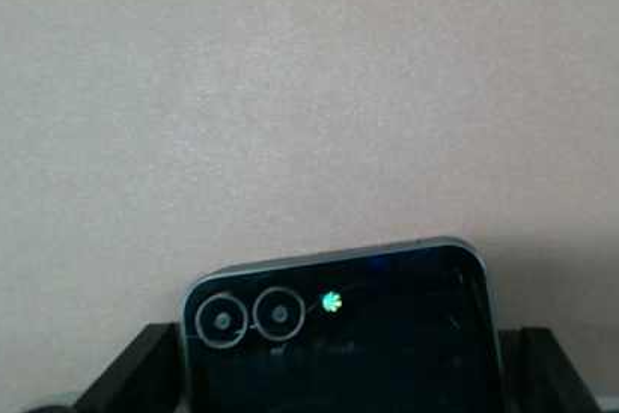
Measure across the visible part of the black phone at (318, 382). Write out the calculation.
Physical span ≈ 7.0 cm
Opposite edges: (188, 400), (498, 358)
Span in pixels = sqrt((498 - 188)^2 + (400 - 358)^2) = 313 px
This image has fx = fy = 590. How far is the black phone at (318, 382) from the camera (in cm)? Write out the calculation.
Depth = focal length * physical span / span in pixels = 590 * 7.0 / 313 = 13.2 cm
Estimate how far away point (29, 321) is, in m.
0.15
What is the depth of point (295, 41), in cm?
15.8
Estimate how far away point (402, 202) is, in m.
0.15
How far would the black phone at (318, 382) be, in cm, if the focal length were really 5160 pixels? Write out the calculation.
Depth = focal length * physical span / span in pixels = 5160 * 7.0 / 313 = 115.4 cm
